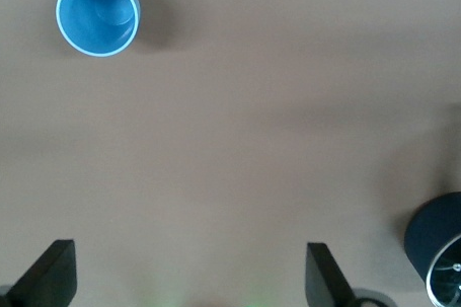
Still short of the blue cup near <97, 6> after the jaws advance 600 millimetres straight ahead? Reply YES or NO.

NO

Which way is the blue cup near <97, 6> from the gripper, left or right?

left

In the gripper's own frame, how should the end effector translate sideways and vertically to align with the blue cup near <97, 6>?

135 millimetres to the left, 147 millimetres up

